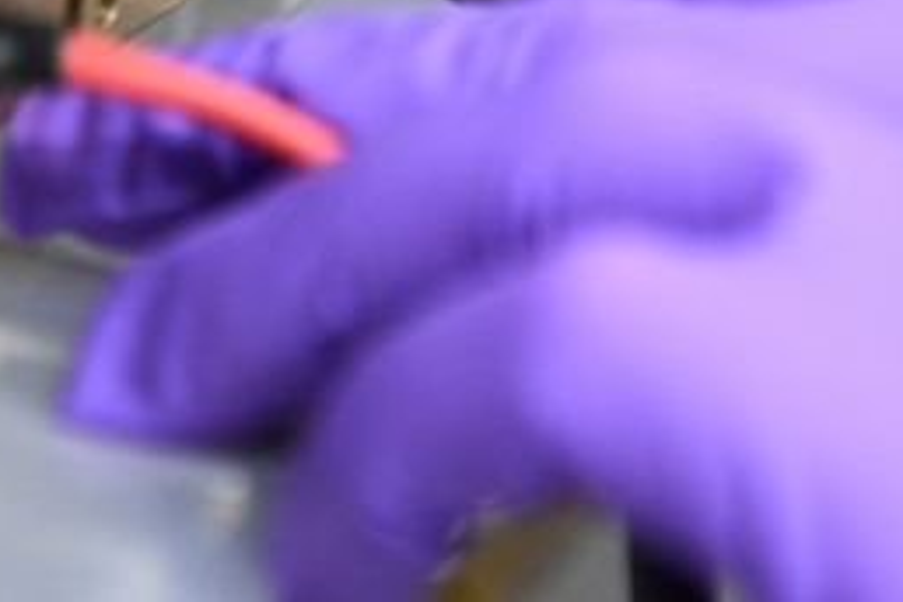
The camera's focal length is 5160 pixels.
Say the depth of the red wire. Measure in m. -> It's 0.513 m away.
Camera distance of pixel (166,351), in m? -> About 0.512 m.
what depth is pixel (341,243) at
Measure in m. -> It's roughly 0.505 m from the lens.
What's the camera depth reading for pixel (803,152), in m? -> Depth: 0.498 m.
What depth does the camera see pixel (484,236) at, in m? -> Maybe 0.502 m.
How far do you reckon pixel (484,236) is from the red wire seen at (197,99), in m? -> My estimate is 0.032 m.
